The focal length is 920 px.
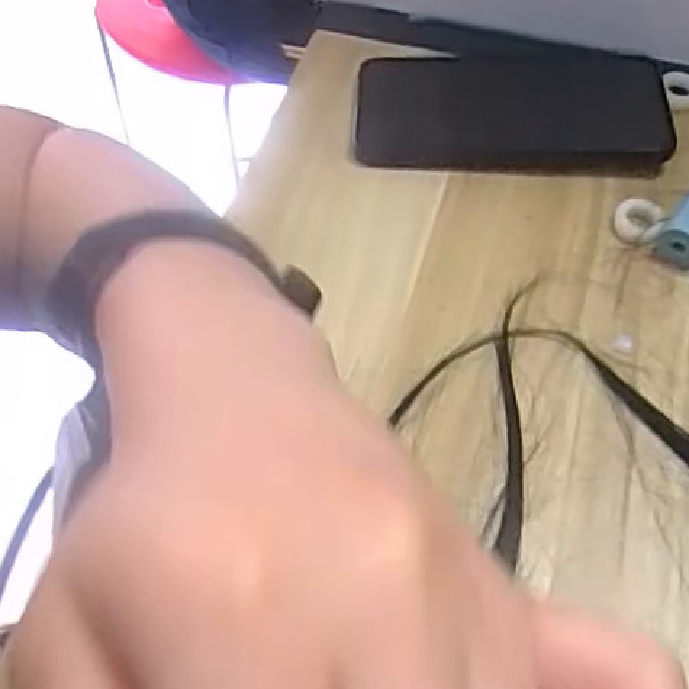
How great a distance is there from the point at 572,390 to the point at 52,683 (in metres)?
0.285

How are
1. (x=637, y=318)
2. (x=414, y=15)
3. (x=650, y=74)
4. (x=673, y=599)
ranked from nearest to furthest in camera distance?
(x=673, y=599) < (x=637, y=318) < (x=650, y=74) < (x=414, y=15)

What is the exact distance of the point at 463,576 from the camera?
13.9 cm

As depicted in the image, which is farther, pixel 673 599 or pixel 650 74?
pixel 650 74

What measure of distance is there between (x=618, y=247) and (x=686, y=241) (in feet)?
0.102

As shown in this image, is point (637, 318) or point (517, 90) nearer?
point (637, 318)

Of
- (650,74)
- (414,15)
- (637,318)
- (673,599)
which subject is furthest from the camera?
(414,15)

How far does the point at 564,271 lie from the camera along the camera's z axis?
16.72 inches

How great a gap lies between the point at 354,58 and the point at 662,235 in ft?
0.646

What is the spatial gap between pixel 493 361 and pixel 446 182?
0.108 m

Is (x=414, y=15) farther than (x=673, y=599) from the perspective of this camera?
Yes

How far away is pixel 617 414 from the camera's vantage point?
38.2 centimetres

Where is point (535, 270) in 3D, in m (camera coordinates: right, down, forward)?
(0.089, -0.035, 0.423)

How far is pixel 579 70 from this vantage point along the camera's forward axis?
1.620 feet

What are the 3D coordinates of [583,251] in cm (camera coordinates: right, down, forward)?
(11.4, -4.4, 43.0)

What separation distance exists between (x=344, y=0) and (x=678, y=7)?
192mm

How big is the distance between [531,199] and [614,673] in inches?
13.28

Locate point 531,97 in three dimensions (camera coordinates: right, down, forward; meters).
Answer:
(0.104, -0.138, 0.502)

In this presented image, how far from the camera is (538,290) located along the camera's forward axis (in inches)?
16.44

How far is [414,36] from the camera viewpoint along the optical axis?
52.8 cm

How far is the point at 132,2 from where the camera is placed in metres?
1.045

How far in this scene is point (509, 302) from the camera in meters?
0.413

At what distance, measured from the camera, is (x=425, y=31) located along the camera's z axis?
1.724 ft
